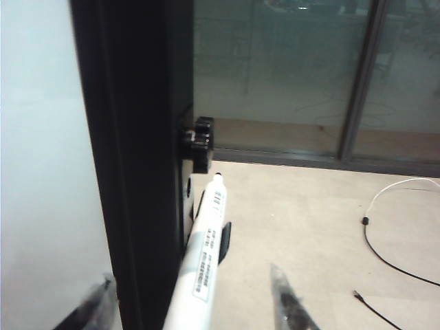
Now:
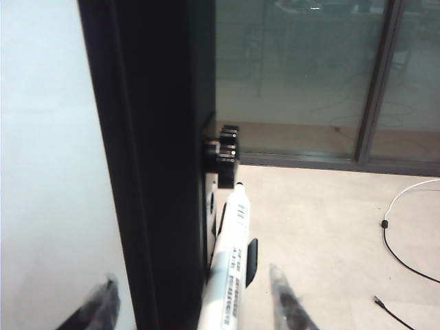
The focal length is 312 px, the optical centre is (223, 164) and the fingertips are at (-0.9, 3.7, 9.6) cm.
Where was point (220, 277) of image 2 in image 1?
[195, 253]
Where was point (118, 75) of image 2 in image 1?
[105, 69]
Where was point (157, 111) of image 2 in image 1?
[140, 102]
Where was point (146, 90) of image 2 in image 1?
[131, 83]
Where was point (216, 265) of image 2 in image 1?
[191, 244]
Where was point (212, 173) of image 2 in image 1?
[188, 160]
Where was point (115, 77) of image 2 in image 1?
[102, 70]
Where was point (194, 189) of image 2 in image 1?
[172, 173]
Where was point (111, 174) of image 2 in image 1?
[96, 167]
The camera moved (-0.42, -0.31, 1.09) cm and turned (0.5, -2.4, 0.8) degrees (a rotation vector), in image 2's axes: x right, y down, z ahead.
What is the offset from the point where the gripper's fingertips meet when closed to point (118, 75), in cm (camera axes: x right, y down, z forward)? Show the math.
Match in image 1: (105, 69)
Lens distortion: small
With the camera's turn undone = (105, 69) rotated by (-0.5, 2.4, -0.8) degrees = (119, 75)
Shift in x = 119 - 118 = 1 px, too small to triangulate
Depth by eye ≈ 8.2 cm
Right of the camera = (x - centre x) × depth / focal length = (118 - 223) × 8.2 / 312 = -2.8 cm
Down from the camera = (y - centre y) × depth / focal length = (75 - 164) × 8.2 / 312 = -2.3 cm
From the fingertips = (right, down, depth) - fingertips = (-2.8, -2.3, 8.2) - (-0.9, 3.7, 9.6) = (-1.9, -6.0, -1.4) cm
Between the fingers? no
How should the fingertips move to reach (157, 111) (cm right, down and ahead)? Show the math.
Match in image 1: (140, 102)
Lens distortion: small
With the camera's turn undone = (140, 102) rotated by (-0.5, 2.4, -0.8) degrees = (153, 107)
Shift in x = 153 - 157 = -4 px, too small to triangulate
Depth by eye ≈ 8.3 cm
Right of the camera = (x - centre x) × depth / focal length = (157 - 223) × 8.3 / 312 = -1.8 cm
Down from the camera = (y - centre y) × depth / focal length = (111 - 164) × 8.3 / 312 = -1.4 cm
From the fingertips = (right, down, depth) - fingertips = (-1.8, -1.4, 8.3) - (-0.9, 3.7, 9.6) = (-0.9, -5.1, -1.3) cm
Between the fingers? no
